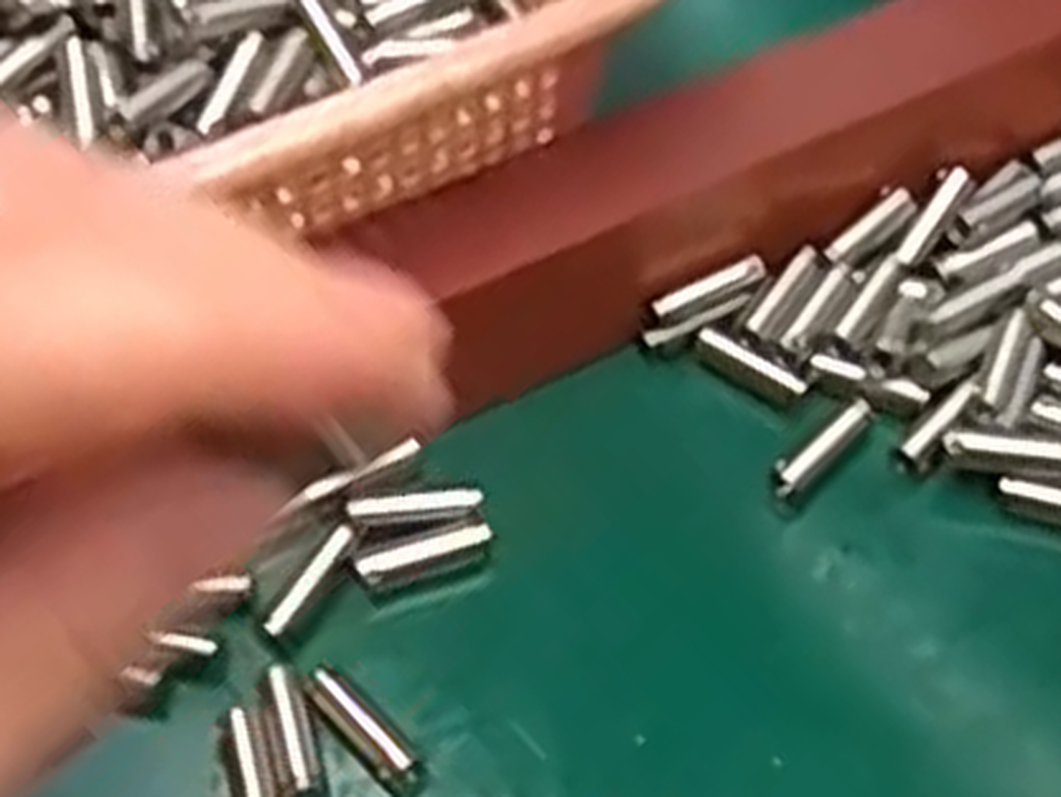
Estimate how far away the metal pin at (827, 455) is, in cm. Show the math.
Opposite edges: (776, 495), (868, 403)
Real size ≈ 2.6 cm
Size in the image = √((868 - 776)² + (495 - 403)²) = 130 px
Focal length ≈ 1750 px
Depth = focal length · real size / size in the image = 1750 · 2.6 / 130 = 35.0 cm
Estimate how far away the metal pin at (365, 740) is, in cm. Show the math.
Opposite edges: (310, 670), (419, 790)
Real size ≈ 2.8 cm
Size in the image = √((419 - 310)² + (790 - 670)²) = 162 px
Depth = focal length · real size / size in the image = 1750 · 2.8 / 162 = 30.2 cm
